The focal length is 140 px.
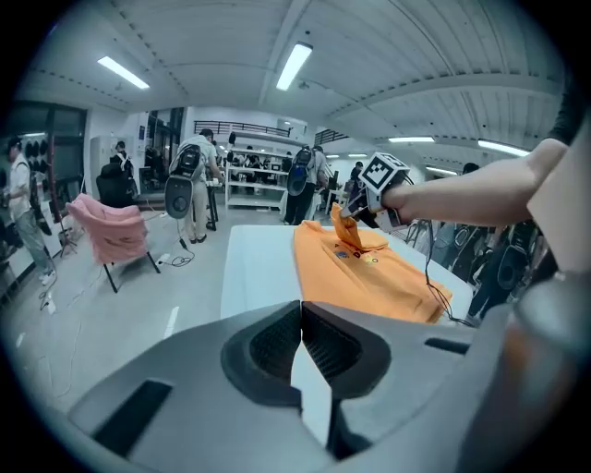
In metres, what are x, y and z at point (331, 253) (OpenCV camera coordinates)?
(0.094, 0.055, 0.377)

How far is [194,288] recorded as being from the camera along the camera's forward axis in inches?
40.53

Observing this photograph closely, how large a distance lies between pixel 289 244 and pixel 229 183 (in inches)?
125.13

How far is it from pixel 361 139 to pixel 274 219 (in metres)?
3.960

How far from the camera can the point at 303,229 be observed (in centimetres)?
45.0

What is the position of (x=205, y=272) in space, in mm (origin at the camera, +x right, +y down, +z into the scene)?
(-948, 393, 1249)

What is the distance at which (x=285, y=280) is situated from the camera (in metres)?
0.293

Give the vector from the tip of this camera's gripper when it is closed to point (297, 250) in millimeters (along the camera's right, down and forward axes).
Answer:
(-9, -10, 243)

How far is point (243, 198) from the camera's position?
3672 mm

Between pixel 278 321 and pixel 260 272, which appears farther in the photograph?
pixel 260 272

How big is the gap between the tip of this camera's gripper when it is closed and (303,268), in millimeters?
195

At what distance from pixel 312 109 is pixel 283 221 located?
3141 millimetres

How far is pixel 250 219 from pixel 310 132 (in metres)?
3.028

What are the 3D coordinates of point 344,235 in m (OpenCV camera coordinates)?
(0.145, 0.004, 0.419)

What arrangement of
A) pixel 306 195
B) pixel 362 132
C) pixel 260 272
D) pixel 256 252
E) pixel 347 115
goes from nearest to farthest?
pixel 260 272
pixel 256 252
pixel 306 195
pixel 347 115
pixel 362 132

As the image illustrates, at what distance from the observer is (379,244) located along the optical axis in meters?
0.474

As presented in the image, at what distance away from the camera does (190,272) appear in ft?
3.859

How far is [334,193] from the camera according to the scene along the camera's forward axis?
373.5 cm

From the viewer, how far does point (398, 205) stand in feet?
0.800

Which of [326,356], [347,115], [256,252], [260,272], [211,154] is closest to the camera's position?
[326,356]

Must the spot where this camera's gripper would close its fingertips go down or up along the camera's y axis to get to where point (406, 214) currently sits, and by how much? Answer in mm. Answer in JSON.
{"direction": "up", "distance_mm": 92}

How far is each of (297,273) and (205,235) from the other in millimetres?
1942

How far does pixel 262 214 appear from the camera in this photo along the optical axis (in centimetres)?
313.3

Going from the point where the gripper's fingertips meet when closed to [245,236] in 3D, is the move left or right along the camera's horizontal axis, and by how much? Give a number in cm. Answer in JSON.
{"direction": "left", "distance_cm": 18.6}

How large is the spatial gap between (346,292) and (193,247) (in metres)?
1.957

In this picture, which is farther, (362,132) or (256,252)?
(362,132)
